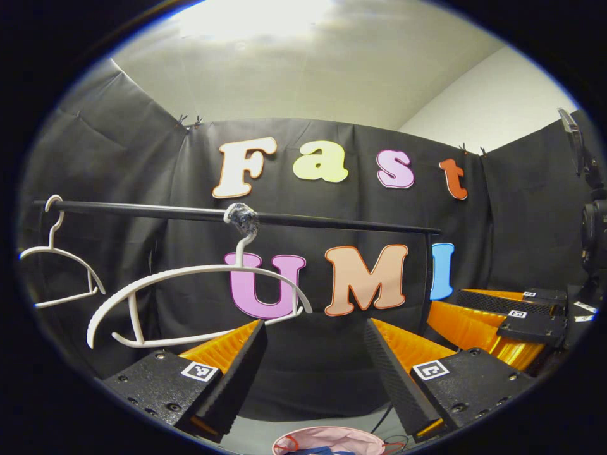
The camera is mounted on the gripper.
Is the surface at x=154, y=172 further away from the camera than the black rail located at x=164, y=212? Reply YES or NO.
YES.
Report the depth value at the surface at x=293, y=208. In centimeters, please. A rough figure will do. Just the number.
79
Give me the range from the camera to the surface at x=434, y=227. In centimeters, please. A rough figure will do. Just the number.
76
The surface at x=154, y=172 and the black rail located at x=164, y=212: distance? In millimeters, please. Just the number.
816
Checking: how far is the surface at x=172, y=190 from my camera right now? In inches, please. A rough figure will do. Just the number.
33
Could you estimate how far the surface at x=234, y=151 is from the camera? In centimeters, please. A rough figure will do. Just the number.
87
